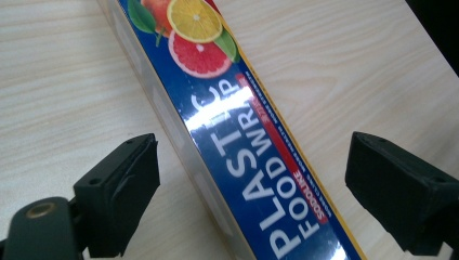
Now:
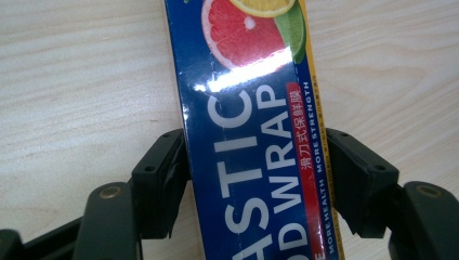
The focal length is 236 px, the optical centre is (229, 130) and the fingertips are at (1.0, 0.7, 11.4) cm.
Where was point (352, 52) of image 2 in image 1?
[279, 70]
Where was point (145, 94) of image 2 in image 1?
[122, 114]
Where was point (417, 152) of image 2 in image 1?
[346, 137]
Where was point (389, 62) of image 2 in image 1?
[307, 74]
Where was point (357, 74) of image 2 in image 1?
[286, 84]
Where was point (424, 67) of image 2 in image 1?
[335, 76]
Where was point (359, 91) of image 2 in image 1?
[290, 96]
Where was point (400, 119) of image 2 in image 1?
[326, 114]
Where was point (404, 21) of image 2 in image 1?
[311, 46]
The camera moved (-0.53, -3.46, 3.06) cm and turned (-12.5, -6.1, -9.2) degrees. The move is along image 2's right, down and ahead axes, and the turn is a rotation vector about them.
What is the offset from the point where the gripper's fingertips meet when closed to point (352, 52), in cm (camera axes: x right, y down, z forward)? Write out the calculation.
Same point in image 1: (279, 70)
Lens distortion: small
With the camera's turn undone = (279, 70) rotated by (12.5, 6.1, 9.2) degrees = (326, 20)
Parallax in y = 20 - 52 = -32 px
Pixels from centre = 20 - 130 = -110 px
Depth = (focal length * move down - pixels from centre * move ahead) / parallax = (236 * (-3.46) - (-110) * 3.06) / (-32) = (-816.56 - (-336.6)) / (-32) = -479.96 / (-32) = 15.0 cm
Right of the camera = (x - centre x) * depth / focal length = (352 - 229) * 15.0 / 236 = 7.8 cm
Down from the camera = (y - centre y) * depth / focal length = (52 - 130) * 15.0 / 236 = -5.0 cm
From the fingertips = (right, down, depth) - fingertips = (7.8, -5.0, 15.0) - (1.0, 0.7, 11.4) = (6.8, -5.7, 3.6) cm
If I closed now, would that point be between the fingertips? no
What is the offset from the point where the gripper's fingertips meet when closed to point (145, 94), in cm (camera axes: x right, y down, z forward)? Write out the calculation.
Same point in image 1: (122, 114)
Lens distortion: small
With the camera's turn undone = (122, 114) rotated by (12.5, 6.1, 9.2) degrees = (155, 47)
Parallax in y = 47 - 94 = -47 px
Pixels from centre = 47 - 130 = -83 px
Depth = (focal length * move down - pixels from centre * move ahead) / parallax = (236 * (-3.46) - (-83) * 3.06) / (-47) = (-816.56 - (-253.98)) / (-47) = -562.58 / (-47) = 12.0 cm
Right of the camera = (x - centre x) * depth / focal length = (145 - 229) * 12.0 / 236 = -4.3 cm
Down from the camera = (y - centre y) * depth / focal length = (94 - 130) * 12.0 / 236 = -1.8 cm
From the fingertips = (right, down, depth) - fingertips = (-4.3, -1.8, 12.0) - (1.0, 0.7, 11.4) = (-5.3, -2.5, 0.6) cm
If I closed now, would that point be between the fingertips? no
